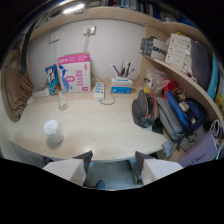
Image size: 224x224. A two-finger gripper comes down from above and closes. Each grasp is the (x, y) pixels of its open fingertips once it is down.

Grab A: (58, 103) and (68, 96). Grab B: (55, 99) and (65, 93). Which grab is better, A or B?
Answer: B

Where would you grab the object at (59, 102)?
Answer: [[56, 95], [66, 96]]

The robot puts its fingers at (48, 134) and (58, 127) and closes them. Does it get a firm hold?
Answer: No

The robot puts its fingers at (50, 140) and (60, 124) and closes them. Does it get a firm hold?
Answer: Yes

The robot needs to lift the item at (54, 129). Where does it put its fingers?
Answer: [[45, 136], [60, 124]]

